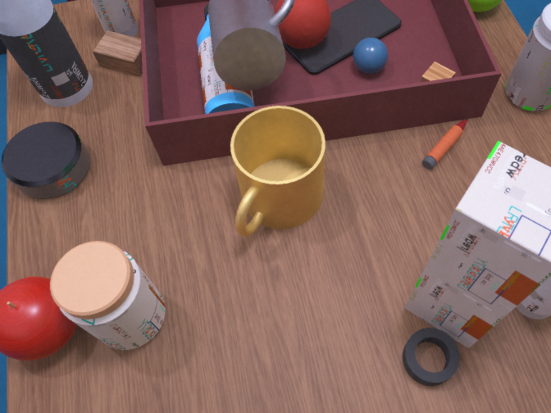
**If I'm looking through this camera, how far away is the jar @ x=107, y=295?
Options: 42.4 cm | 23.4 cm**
42.4 cm

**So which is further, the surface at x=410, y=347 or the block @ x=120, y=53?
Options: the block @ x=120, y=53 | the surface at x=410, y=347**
the block @ x=120, y=53

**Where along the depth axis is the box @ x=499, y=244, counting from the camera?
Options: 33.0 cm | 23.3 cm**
33.0 cm

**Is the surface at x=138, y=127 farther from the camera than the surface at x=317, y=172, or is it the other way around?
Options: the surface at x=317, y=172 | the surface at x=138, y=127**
the surface at x=138, y=127

